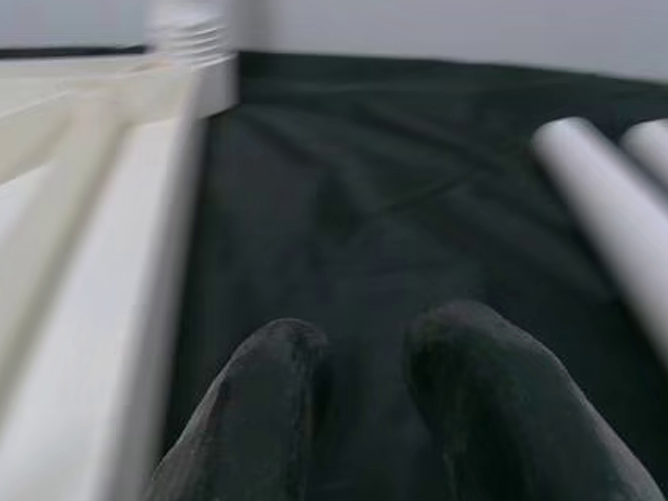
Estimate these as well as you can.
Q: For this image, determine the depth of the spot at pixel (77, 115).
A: 30.8 cm.
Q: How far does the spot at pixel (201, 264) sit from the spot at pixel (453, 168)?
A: 13.7 cm.
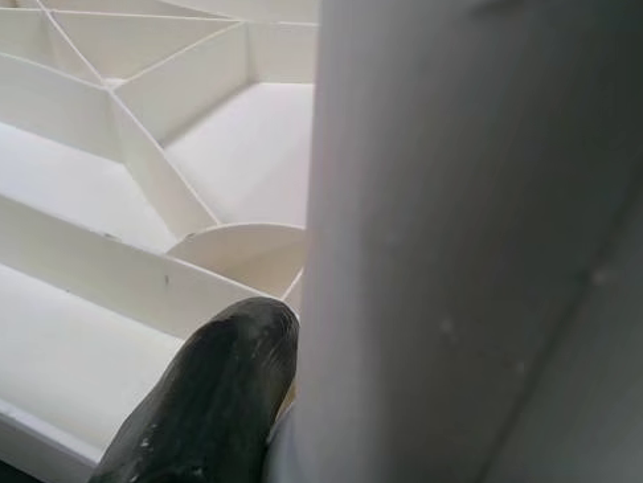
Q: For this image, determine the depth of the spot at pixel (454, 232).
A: 4.7 cm.
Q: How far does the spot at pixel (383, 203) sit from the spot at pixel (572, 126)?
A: 1.7 cm.
